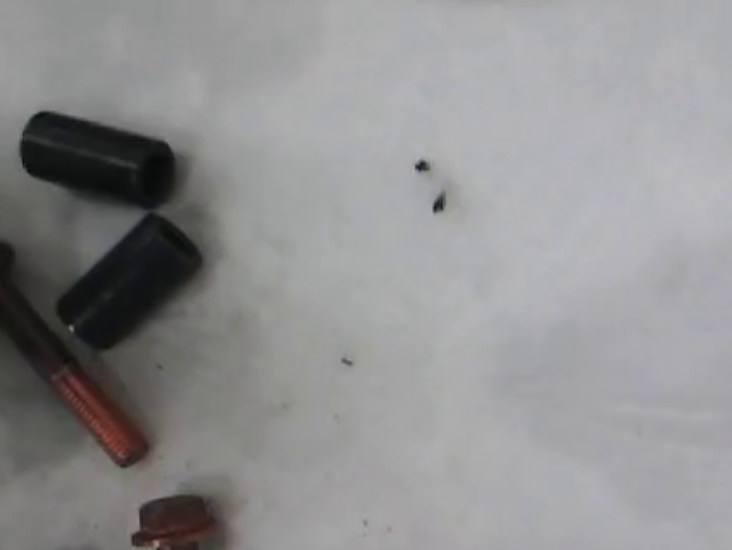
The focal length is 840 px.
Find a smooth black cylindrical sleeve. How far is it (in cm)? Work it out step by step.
Location: (66, 150)
Edge pixels: (21, 139), (172, 179)
Size in the image = √((172 - 21)² + (179 - 139)²) = 156 px
Real size ≈ 3.7 cm
Depth = focal length × real size / size in the image = 840 × 3.7 / 156 = 19.9 cm
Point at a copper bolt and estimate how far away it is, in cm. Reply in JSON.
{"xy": [178, 521], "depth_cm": 20.3}
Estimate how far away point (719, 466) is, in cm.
18.6
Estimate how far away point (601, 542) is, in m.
0.192
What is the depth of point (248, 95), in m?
0.211
